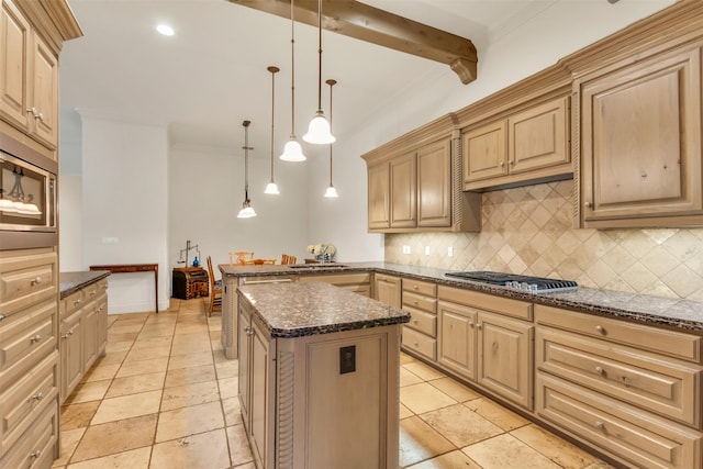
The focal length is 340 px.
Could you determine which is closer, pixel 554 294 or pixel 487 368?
pixel 554 294

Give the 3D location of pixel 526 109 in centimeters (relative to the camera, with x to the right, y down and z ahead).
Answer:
(131, -94, 258)

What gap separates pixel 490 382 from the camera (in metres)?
2.51

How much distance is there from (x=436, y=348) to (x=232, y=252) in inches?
219

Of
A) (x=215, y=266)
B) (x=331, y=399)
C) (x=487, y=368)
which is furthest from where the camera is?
(x=215, y=266)

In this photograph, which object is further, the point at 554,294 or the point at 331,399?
the point at 554,294

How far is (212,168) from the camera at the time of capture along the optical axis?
23.9ft

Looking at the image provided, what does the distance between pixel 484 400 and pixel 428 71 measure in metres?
3.32

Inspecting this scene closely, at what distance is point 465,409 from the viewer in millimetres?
2455

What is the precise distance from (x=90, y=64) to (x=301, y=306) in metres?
3.90

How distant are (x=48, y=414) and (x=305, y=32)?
3.28m

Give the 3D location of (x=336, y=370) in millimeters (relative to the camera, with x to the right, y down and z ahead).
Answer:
(-63, 576, 1455)

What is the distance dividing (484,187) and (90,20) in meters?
3.69

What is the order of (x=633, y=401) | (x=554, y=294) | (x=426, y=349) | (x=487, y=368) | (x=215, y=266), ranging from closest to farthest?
(x=633, y=401), (x=554, y=294), (x=487, y=368), (x=426, y=349), (x=215, y=266)

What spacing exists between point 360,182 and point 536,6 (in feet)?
10.9

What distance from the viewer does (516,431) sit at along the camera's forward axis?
7.14 ft

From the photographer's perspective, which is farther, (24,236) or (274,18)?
(274,18)

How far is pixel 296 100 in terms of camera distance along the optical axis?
15.3ft

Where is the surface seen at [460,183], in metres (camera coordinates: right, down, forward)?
(1.02, -0.47, 3.21)

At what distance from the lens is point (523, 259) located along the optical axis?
2914mm

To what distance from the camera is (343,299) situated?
1.94 m

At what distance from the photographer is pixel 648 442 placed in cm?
165

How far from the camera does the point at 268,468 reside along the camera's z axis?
1.42m
